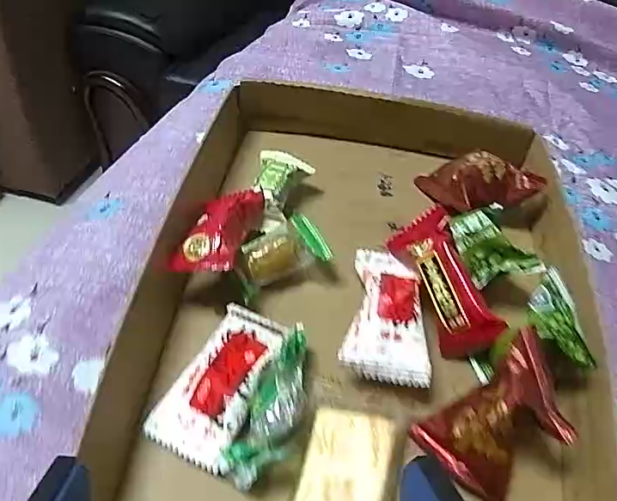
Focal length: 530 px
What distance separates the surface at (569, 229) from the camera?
The depth is 26.3 centimetres.

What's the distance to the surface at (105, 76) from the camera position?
It's 122.5 centimetres away.

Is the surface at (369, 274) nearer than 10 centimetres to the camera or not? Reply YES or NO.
NO

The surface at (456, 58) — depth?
About 44.2 centimetres from the camera.

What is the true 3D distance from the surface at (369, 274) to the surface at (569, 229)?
roughly 11.7 centimetres

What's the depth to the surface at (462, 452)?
Somewhere near 19.4 centimetres.

